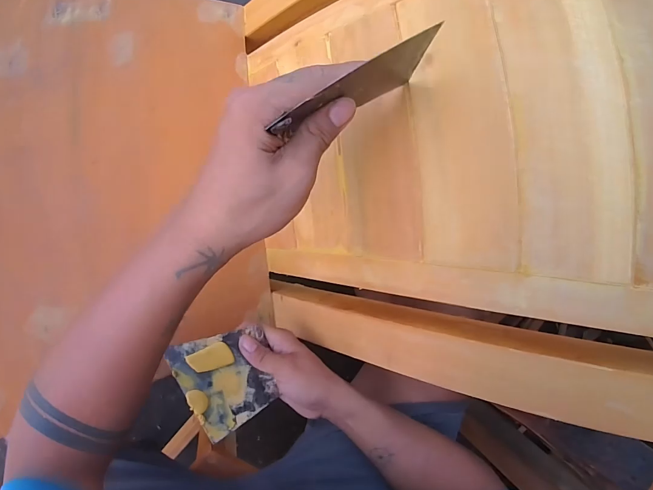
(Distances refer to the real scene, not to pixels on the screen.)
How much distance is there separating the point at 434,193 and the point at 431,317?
109 millimetres

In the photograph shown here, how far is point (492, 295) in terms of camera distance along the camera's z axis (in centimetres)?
23.3

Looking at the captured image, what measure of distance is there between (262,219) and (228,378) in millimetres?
214

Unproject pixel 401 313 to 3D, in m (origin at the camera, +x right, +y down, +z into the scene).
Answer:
(0.066, 0.059, 0.322)

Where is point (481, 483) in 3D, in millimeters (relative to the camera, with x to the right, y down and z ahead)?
(161, 234, 296)

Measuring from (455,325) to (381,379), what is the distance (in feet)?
0.559

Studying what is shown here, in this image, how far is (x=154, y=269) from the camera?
18.8cm

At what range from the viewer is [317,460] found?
1.273 ft

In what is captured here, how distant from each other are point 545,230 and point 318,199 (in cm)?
20.6

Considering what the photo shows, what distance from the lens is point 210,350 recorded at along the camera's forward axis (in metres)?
0.328

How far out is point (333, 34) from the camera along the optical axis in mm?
293

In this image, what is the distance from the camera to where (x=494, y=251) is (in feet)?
0.748

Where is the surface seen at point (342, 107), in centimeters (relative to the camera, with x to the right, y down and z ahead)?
(1.0, -7.6, 19.7)

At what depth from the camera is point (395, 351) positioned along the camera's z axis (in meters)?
0.304

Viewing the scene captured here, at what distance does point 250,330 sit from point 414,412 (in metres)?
0.191

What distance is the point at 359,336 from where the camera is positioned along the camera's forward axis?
33.6cm

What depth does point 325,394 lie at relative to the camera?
0.320 metres
